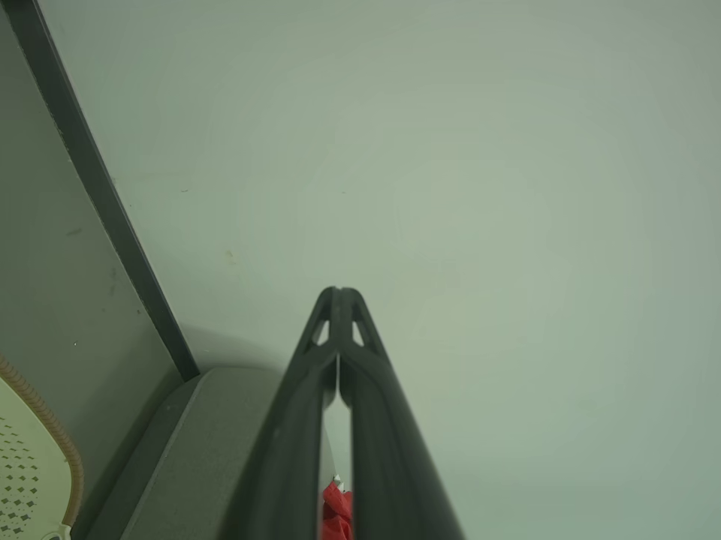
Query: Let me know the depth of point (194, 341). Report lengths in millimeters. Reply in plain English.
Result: From where the picture was taken, point (194, 341) is about 799 millimeters away.
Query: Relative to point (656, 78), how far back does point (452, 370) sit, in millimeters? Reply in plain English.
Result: Along the depth axis, point (452, 370) lies beyond point (656, 78) by 300 millimeters.
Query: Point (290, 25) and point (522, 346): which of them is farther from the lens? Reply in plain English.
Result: Checking point (290, 25) against point (522, 346), the farther from the camera turns out to be point (522, 346).
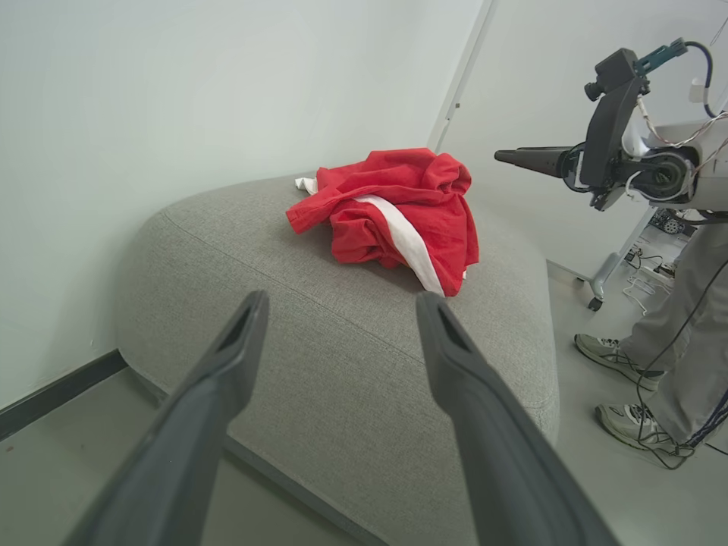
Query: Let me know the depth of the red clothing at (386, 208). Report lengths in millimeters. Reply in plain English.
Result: From where the picture was taken, the red clothing at (386, 208) is about 413 millimeters away.
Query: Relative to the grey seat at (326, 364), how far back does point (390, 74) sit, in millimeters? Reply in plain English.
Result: Along the depth axis, point (390, 74) lies beyond the grey seat at (326, 364) by 657 millimeters.
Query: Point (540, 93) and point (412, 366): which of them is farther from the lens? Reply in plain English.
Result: Checking point (540, 93) against point (412, 366), the farther from the camera turns out to be point (540, 93).
